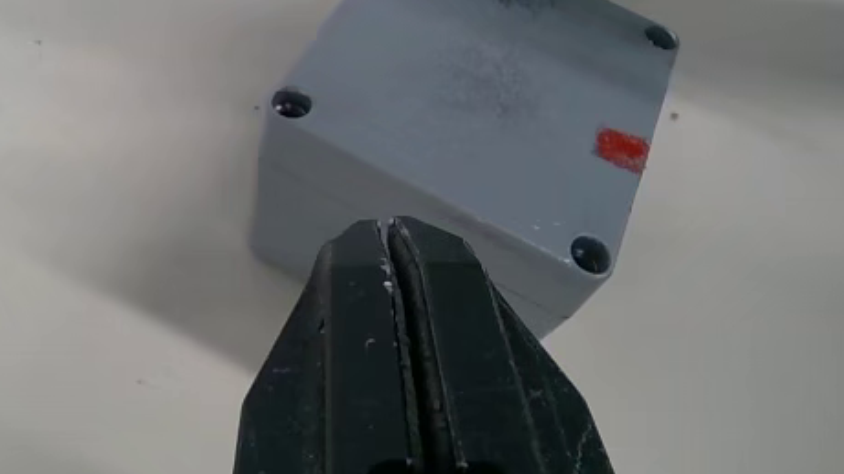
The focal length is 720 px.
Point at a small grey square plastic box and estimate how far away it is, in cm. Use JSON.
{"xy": [473, 96], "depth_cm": 14.5}
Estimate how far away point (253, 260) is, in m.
0.179
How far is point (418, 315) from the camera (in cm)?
7.1
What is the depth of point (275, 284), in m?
0.177
